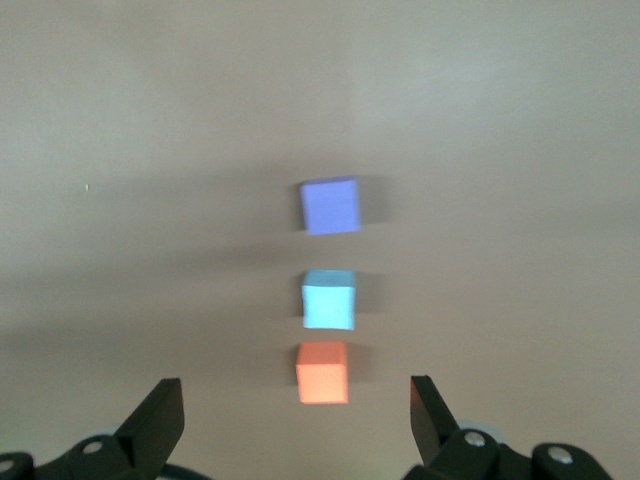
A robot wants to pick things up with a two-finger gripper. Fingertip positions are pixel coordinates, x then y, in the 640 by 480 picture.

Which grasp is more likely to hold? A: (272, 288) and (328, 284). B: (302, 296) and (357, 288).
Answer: B

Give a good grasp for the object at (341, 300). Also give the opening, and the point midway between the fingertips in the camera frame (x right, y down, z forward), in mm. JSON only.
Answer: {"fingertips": [[299, 296], [359, 298]], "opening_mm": 83, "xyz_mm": [9, 77, 532]}

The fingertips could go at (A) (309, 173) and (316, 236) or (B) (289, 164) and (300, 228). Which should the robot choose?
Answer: A

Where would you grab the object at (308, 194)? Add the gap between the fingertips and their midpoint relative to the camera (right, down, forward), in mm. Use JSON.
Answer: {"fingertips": [[300, 206], [365, 201]], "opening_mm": 81, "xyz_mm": [13, -46, 478]}

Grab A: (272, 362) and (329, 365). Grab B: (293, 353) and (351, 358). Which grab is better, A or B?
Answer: B

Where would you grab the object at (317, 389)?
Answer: [[293, 372], [352, 370]]

